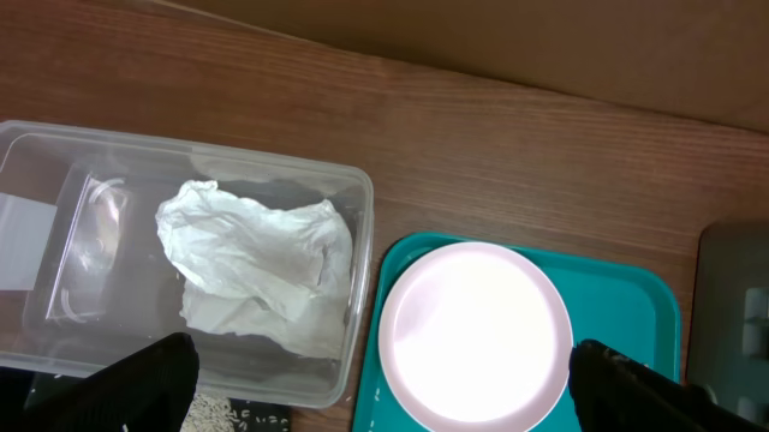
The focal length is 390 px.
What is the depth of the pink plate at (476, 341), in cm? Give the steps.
Actual size ≈ 18.9 cm
Opposite edges: (379, 337), (572, 337)
Apparent size = 572 - 379 = 193 px
Distance from the camera = focal length × actual size / apparent size = 390 × 18.9 / 193 = 38.2 cm
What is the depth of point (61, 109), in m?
0.433
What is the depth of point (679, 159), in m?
0.440
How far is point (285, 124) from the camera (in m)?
0.435
